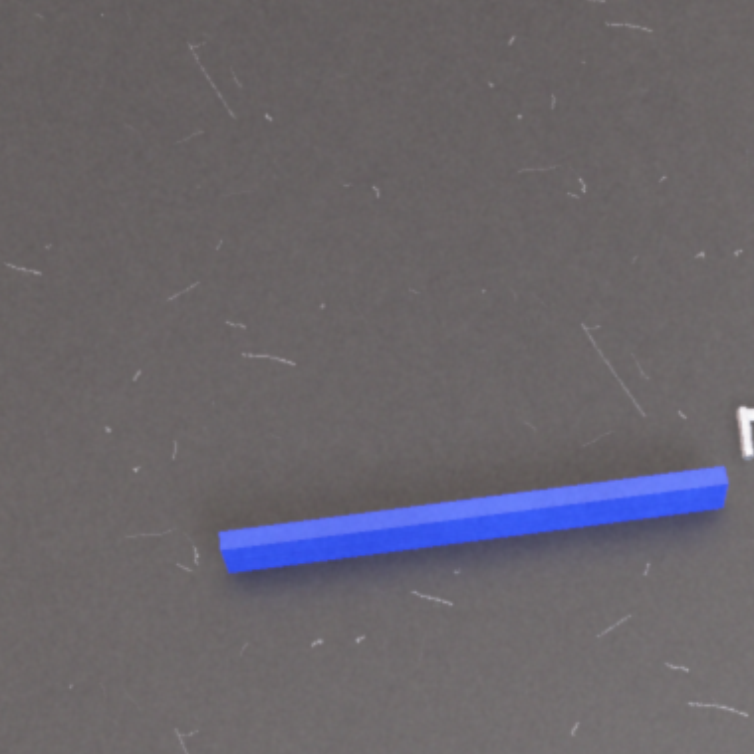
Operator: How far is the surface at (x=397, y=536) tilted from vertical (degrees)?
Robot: ~1°
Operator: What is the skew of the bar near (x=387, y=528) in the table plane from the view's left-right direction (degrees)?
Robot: ~6°
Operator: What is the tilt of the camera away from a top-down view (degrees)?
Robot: ~32°
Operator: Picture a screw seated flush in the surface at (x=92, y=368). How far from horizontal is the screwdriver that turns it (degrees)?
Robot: ~90°
